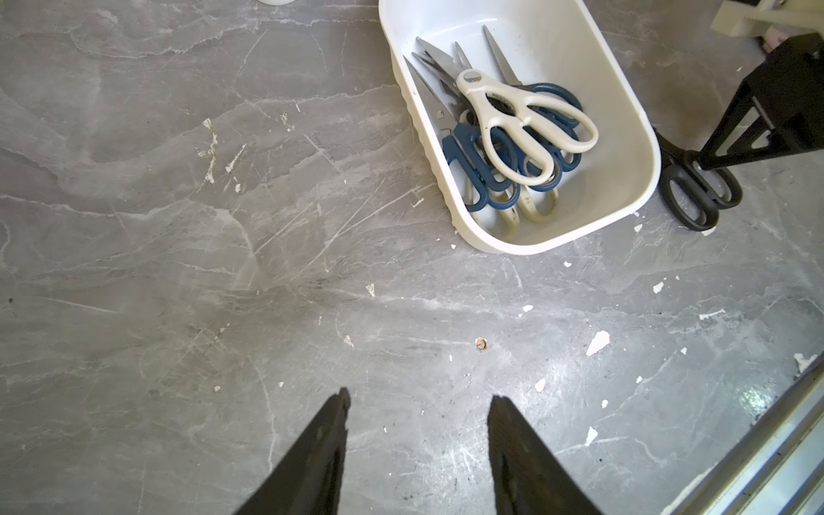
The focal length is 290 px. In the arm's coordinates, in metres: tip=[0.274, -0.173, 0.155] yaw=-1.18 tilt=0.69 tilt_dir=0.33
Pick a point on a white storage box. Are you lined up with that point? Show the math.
White storage box: pixel (547, 34)
Going straight down, the gripper lands at: (404, 356)
Error right in the image: about 0.138 m
Error up in the image: about 0.279 m
Image right, in the arm's axes = (cos(yaw), sin(yaw)) = (cos(-1.18), sin(-1.18)) = (0.381, -0.925)
Image up, in the arm's axes = (-sin(yaw), cos(yaw)) = (0.925, 0.381)
Move = error right * image right + error up * image up = 0.138 * (0.381, -0.925) + 0.279 * (0.925, 0.381) = (0.311, -0.021) m
New position = tip + move = (0.274, -0.173) + (0.311, -0.021) = (0.585, -0.194) m
Length of the move = sqrt(0.311^2 + (-0.021)^2) = 0.312 m
Lined up (within 0.02 m)? 0.312 >= 0.02, so no
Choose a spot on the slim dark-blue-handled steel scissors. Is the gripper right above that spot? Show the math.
Slim dark-blue-handled steel scissors: pixel (459, 147)
Going straight down, the gripper lands at: (404, 356)
Error right in the image: about 0.046 m
Error up in the image: about 0.162 m
Image right, in the arm's axes = (cos(yaw), sin(yaw)) = (cos(-1.18), sin(-1.18)) = (0.381, -0.925)
Image up, in the arm's axes = (-sin(yaw), cos(yaw)) = (0.925, 0.381)
Move = error right * image right + error up * image up = 0.046 * (0.381, -0.925) + 0.162 * (0.925, 0.381) = (0.167, 0.019) m
New position = tip + move = (0.274, -0.173) + (0.167, 0.019) = (0.441, -0.154) m
Length of the move = sqrt(0.167^2 + 0.019^2) = 0.168 m
Lined up (within 0.02 m)? 0.168 >= 0.02, so no
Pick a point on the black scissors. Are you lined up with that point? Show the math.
Black scissors: pixel (679, 159)
Going straight down, the gripper lands at: (404, 356)
Error right in the image: about 0.258 m
Error up in the image: about 0.164 m
Image right, in the arm's axes = (cos(yaw), sin(yaw)) = (cos(-1.18), sin(-1.18)) = (0.381, -0.925)
Image up, in the arm's axes = (-sin(yaw), cos(yaw)) = (0.925, 0.381)
Move = error right * image right + error up * image up = 0.258 * (0.381, -0.925) + 0.164 * (0.925, 0.381) = (0.250, -0.176) m
New position = tip + move = (0.274, -0.173) + (0.250, -0.176) = (0.524, -0.349) m
Length of the move = sqrt(0.250^2 + (-0.176)^2) = 0.306 m
Lined up (within 0.02 m)? 0.306 >= 0.02, so no
